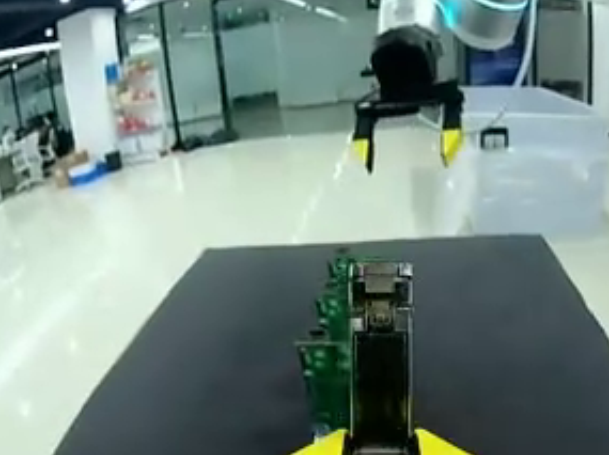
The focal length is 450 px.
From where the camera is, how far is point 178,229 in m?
3.40

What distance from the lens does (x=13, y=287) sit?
2961 mm

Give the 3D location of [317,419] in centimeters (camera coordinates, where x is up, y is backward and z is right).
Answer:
(-16.8, -37.1, 0.7)

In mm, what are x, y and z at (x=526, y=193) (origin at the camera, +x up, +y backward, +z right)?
(206, -2247, 1203)

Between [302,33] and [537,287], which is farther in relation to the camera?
[302,33]

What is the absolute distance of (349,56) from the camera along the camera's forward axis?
5.42 meters

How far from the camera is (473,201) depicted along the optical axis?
7.585 feet

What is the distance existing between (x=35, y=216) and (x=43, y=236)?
3.114 feet

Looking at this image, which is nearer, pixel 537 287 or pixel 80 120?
pixel 537 287

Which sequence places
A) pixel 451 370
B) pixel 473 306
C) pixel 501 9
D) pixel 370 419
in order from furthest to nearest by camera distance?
pixel 473 306, pixel 501 9, pixel 451 370, pixel 370 419

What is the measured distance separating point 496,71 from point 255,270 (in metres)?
4.75

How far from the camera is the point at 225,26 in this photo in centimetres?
557.8

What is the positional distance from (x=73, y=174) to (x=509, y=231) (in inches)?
217.63

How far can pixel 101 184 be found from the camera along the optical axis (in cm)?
537.0

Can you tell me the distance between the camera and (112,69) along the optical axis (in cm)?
589.3

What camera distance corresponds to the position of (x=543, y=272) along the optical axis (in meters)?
0.67

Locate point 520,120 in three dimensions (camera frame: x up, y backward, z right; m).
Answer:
(0.593, -2.149, 1.119)

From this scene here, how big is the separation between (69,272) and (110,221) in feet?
3.30

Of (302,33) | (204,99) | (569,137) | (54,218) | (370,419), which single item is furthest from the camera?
(204,99)

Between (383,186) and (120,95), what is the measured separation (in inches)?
171.25

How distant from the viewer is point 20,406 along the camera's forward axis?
170.1 centimetres

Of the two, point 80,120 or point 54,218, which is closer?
point 54,218

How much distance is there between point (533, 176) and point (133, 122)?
17.931ft
